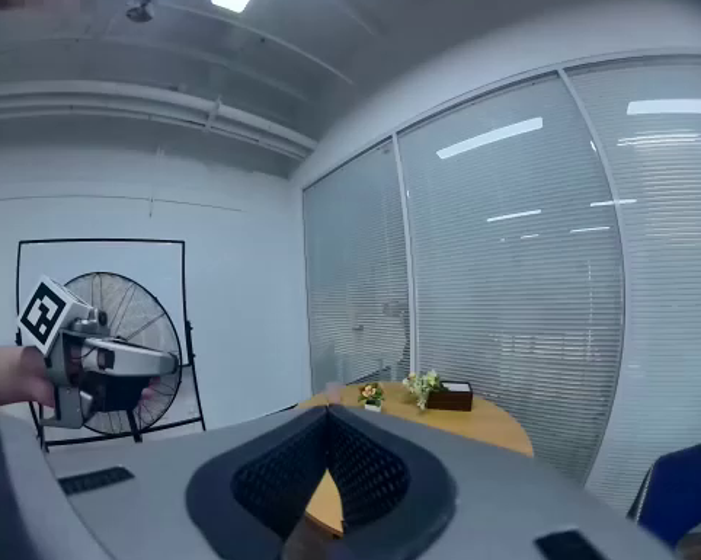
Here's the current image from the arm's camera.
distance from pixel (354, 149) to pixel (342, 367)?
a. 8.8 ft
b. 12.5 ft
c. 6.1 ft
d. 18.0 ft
c
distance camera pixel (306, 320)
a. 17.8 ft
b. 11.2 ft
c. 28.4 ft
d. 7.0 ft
d
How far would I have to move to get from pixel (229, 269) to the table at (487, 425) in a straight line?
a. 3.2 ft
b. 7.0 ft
b
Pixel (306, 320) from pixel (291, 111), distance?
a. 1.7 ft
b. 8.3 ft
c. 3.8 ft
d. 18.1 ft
b
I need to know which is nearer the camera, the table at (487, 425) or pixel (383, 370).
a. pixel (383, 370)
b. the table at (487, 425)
b
